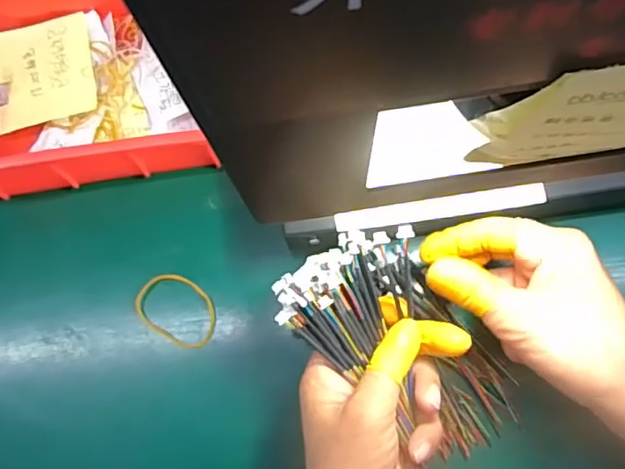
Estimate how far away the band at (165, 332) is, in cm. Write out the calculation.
Edges: (141, 287), (214, 332)
Physical size ≈ 5.5 cm
Size in pixels = √((214 - 141)² + (332 - 287)²) = 86 px
Focal length ≈ 560 px
Depth = focal length · physical size / size in pixels = 560 · 5.5 / 86 = 35.8 cm
